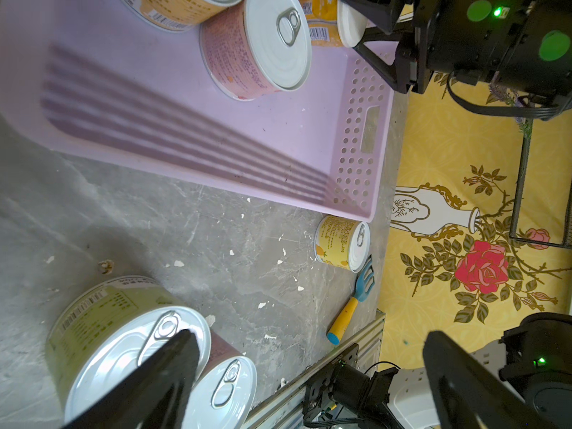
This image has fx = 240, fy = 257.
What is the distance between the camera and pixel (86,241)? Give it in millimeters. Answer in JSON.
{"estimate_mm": 173}
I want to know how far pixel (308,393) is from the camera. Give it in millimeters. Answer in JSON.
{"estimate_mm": 407}
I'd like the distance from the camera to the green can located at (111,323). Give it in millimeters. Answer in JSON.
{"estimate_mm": 143}
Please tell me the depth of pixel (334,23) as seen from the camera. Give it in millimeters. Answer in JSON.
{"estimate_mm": 231}
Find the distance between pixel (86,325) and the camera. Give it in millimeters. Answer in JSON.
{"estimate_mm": 149}
